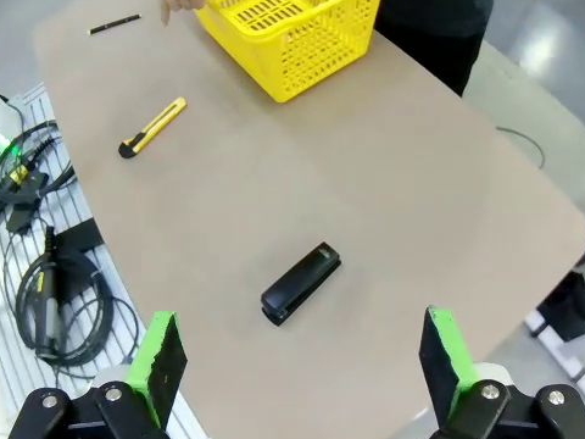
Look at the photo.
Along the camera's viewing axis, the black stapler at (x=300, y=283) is 52.7 centimeters out.
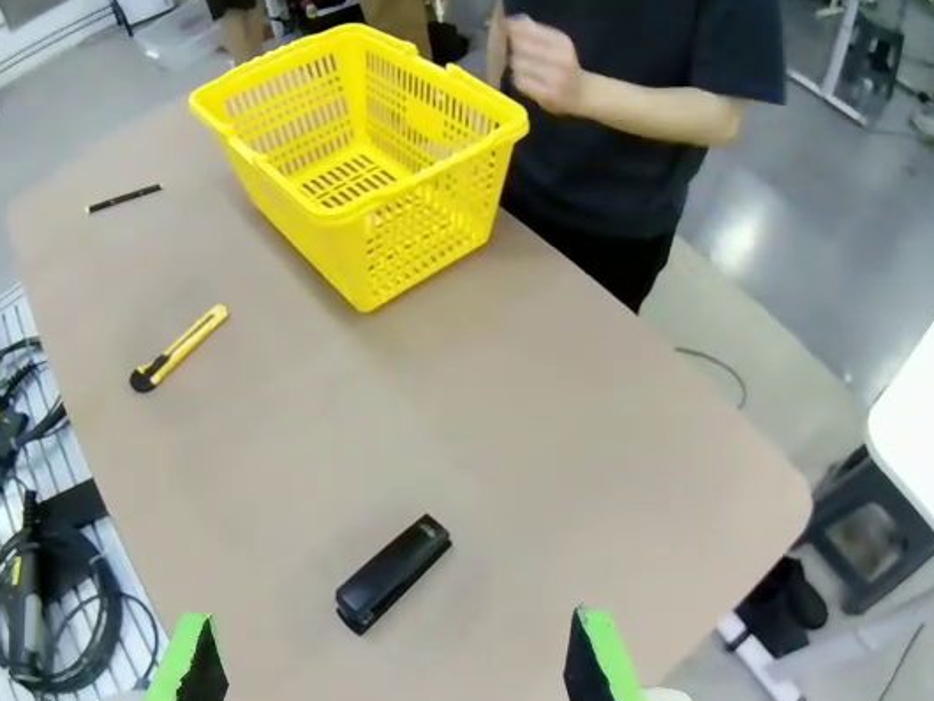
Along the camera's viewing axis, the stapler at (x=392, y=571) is 52.7 centimeters out.
